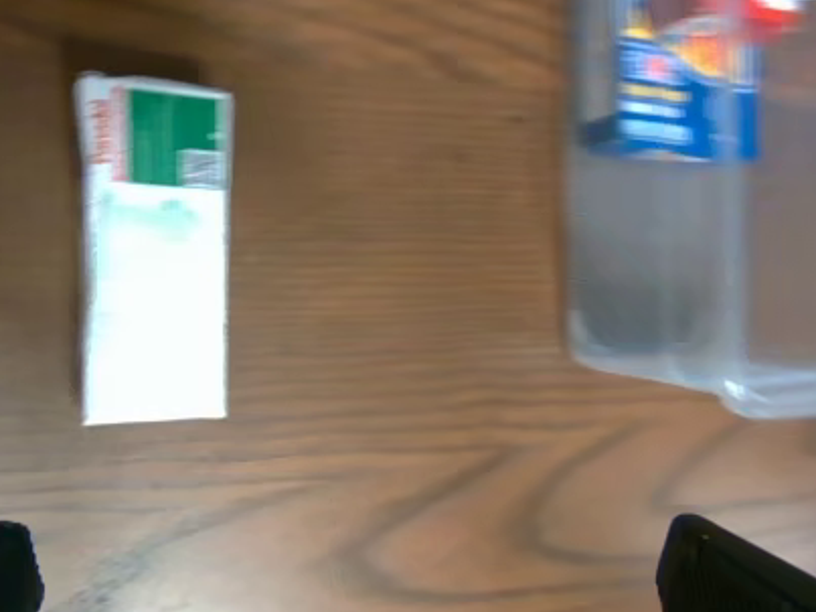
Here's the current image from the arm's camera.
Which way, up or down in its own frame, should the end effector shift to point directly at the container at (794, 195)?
down

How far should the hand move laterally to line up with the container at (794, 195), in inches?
11.5 in right

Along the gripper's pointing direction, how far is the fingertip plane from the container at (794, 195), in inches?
about 13.2 in

